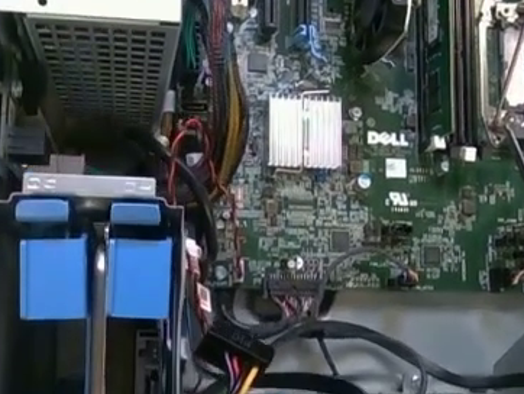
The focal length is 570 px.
1. Length of the straight line joining the green circuit board at x=459, y=212 and the blue bracket at x=141, y=262?
24.8 centimeters
2. What's the actual width across the blue bracket at x=141, y=262?
2.1 centimeters
3. Which lies at the greater depth: the green circuit board at x=459, y=212 or the blue bracket at x=141, y=262?
the green circuit board
